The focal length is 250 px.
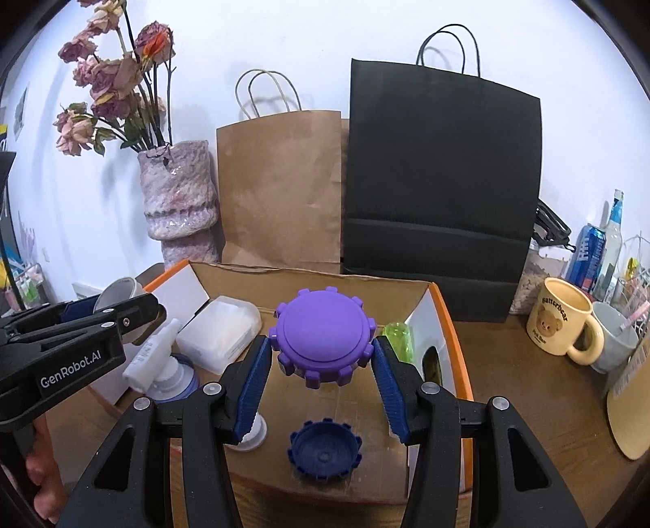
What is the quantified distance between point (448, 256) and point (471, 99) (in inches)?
7.73

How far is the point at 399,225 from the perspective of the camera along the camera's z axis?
275 mm

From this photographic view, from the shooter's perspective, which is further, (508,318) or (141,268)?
(141,268)

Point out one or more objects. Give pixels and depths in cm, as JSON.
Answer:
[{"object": "purple ridged lid", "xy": [323, 335], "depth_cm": 11.3}, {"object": "dark blue cap", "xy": [325, 453], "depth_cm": 15.0}]

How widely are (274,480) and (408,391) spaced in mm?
145

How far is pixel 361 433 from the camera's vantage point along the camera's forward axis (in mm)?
174

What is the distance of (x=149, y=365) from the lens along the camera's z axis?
0.179m

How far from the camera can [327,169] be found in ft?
1.011

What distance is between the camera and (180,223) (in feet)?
1.057

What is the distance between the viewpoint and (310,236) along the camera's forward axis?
0.339 meters

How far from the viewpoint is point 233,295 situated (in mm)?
328

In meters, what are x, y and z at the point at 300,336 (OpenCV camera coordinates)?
(-0.010, 0.028, 0.113)

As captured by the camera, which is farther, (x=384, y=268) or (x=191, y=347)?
(x=384, y=268)

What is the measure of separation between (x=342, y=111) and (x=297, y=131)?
0.084 metres

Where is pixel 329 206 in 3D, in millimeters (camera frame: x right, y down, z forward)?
(11, -91, 323)

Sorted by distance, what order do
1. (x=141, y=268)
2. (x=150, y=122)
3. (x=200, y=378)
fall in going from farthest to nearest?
(x=141, y=268)
(x=150, y=122)
(x=200, y=378)

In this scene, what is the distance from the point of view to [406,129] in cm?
22.8

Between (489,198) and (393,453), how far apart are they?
0.283 metres
